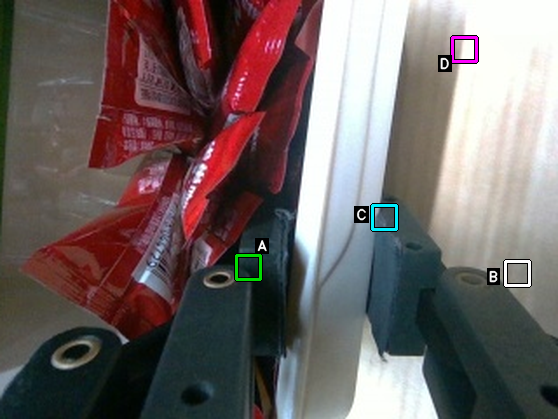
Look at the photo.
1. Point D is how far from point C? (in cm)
Around 7.0 centimeters.
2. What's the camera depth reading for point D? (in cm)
Around 11.6 centimeters.
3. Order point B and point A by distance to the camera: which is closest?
Point A.
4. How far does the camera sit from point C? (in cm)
Around 8.3 centimeters.
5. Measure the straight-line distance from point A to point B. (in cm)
Around 7.4 centimeters.
